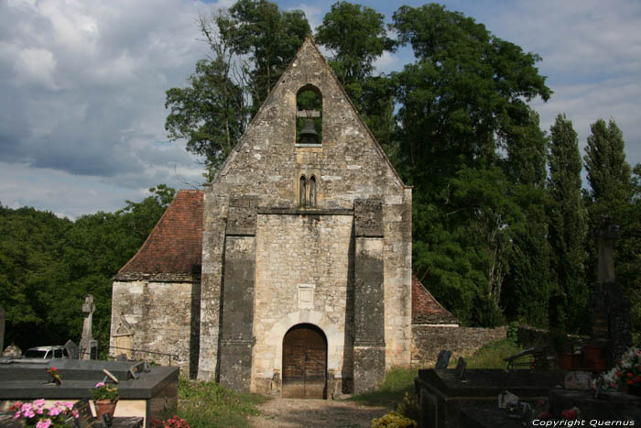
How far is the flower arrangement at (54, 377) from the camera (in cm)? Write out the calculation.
Endpoints: (52, 366), (56, 385)
Physical size ≈ 29.0 cm
Size in the image = √((56 − 52)² + (385 − 366)²) = 19 px
Focal length ≈ 530 px
Distance = focal length × physical size / size in the image = 530 × 29.0 / 19 = 808.9 cm
